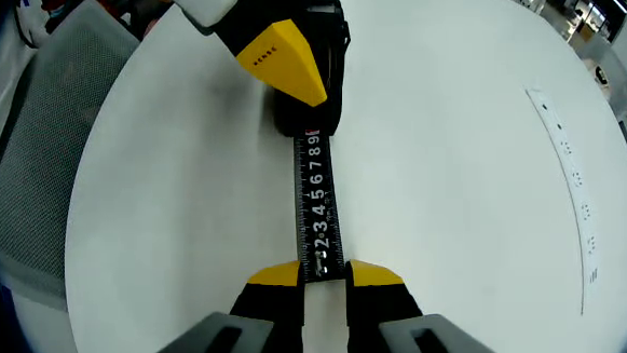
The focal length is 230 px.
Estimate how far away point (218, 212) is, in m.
0.14
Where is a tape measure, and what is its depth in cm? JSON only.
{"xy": [321, 254], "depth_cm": 11.3}
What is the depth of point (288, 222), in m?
0.14
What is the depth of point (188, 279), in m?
0.11
